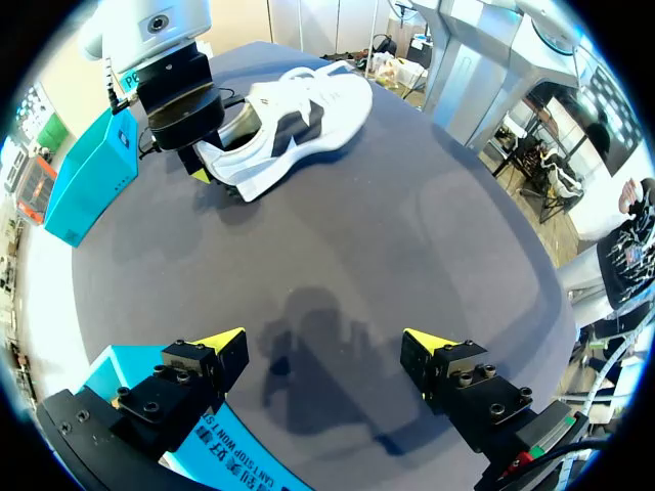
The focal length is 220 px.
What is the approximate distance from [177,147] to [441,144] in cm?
46.3

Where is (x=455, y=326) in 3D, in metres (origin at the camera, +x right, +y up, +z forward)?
(0.185, -0.109, 0.254)

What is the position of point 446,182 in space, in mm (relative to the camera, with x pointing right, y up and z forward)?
(220, 124, 336)

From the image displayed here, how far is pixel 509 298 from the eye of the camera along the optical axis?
0.874 feet

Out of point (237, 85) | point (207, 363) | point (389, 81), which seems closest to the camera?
point (207, 363)

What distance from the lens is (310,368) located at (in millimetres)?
237

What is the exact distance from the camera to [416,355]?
0.089m

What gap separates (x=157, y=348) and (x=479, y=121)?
39.81 inches

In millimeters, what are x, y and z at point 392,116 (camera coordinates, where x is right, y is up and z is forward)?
(147, 297, 395)

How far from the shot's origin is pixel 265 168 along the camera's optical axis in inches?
10.91

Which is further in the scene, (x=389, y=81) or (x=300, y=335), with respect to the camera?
(x=389, y=81)

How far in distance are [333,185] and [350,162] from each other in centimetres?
6.0

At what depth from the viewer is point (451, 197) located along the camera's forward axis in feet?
1.067

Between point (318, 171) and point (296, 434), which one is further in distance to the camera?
point (318, 171)

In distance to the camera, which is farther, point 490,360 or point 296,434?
point 490,360

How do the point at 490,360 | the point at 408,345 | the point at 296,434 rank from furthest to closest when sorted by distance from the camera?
the point at 490,360
the point at 296,434
the point at 408,345

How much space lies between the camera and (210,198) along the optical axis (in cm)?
31.4

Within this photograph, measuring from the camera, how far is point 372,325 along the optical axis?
257 mm

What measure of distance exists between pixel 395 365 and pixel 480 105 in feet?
2.640

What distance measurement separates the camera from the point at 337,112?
0.274 metres

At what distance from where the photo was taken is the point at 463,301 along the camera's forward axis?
0.267 m

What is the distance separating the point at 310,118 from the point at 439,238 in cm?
25.8

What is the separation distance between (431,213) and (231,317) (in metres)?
0.331
